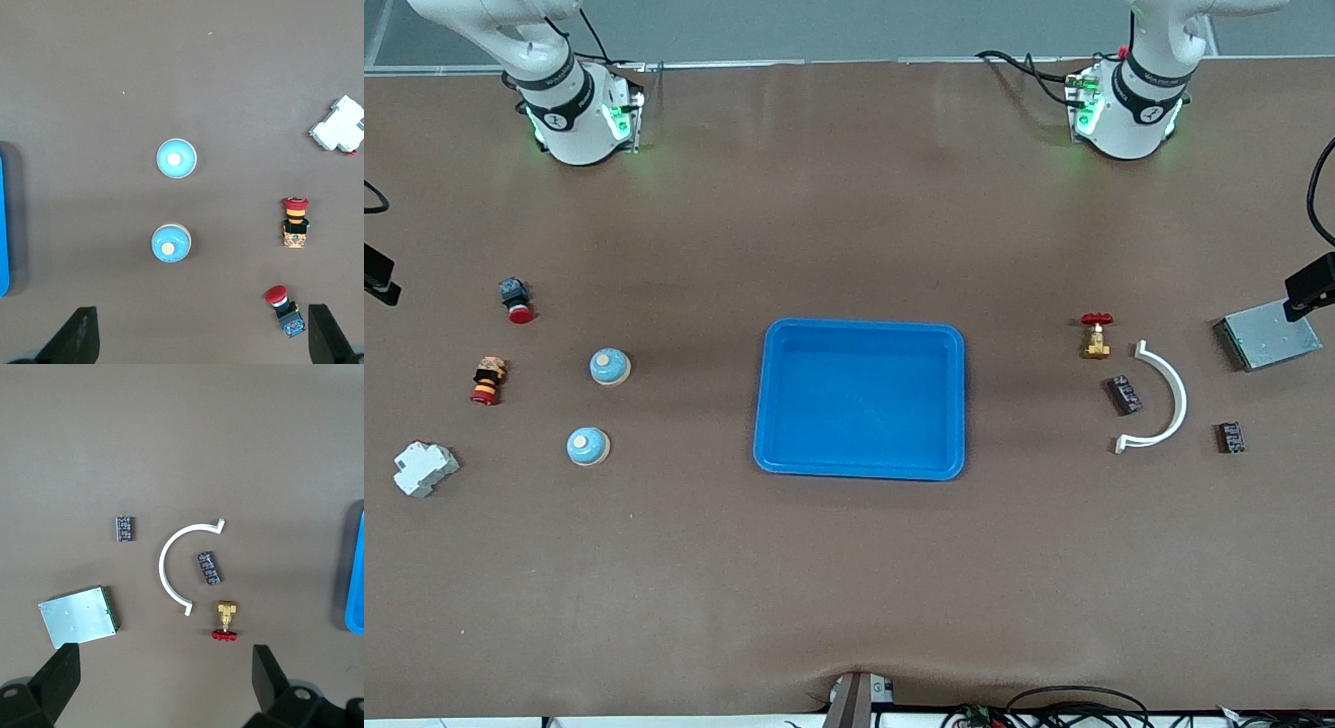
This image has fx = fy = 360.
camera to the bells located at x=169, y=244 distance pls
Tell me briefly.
Relative to the camera, the bells located at x=169, y=244 sits at a depth of 564 mm.
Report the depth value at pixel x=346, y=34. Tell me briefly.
Seen from the camera, pixel x=346, y=34 lies at a depth of 530 mm.
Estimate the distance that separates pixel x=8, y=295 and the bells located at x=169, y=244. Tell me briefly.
Between pixel x=8, y=295 and the bells located at x=169, y=244, the distance is 310 mm.
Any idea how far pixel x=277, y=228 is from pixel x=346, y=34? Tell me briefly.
Pixel x=277, y=228 and pixel x=346, y=34 sit about 328 mm from each other.
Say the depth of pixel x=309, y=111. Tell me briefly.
Pixel x=309, y=111 sits 551 mm from the camera.
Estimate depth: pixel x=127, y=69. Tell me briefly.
The distance from the camera to pixel x=127, y=69 is 586 mm.
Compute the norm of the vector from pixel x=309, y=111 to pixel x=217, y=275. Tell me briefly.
Pixel x=309, y=111 and pixel x=217, y=275 sit about 310 mm from each other.
